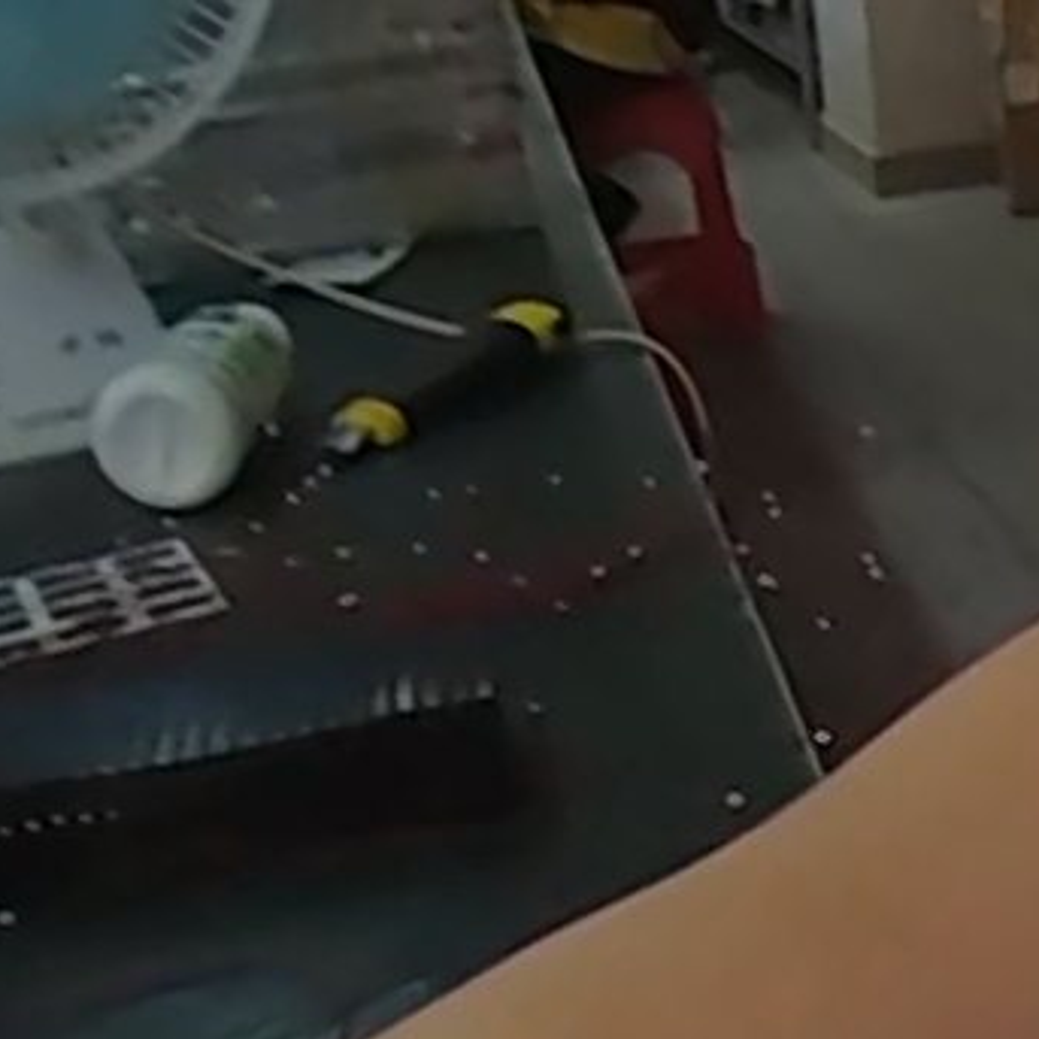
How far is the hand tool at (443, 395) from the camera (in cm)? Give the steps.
Edge pixels: (324, 455), (565, 306)
Real size across the view ~ 11.5 cm
Size in the image = sqrt((565 - 324)**2 + (455 - 306)**2) = 283 px
Focal length ~ 2020 px
Depth = focal length * real size / size in the image = 2020 * 11.5 / 283 = 82.1 cm
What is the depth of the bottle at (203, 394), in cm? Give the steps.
Edge pixels: (112, 485), (288, 328)
Real size across the view ~ 9.1 cm
Size in the image = sqrt((288 - 112)**2 + (485 - 328)**2) = 236 px
Depth = focal length * real size / size in the image = 2020 * 9.1 / 236 = 77.9 cm
